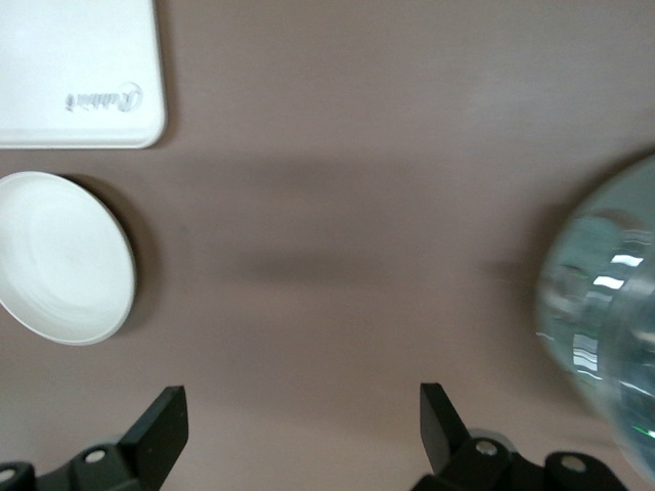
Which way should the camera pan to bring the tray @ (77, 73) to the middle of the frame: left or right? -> Left.
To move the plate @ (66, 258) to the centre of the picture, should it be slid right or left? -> Right.
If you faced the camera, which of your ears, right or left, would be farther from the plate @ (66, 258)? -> Left.
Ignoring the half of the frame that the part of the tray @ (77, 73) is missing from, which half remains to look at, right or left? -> Left.
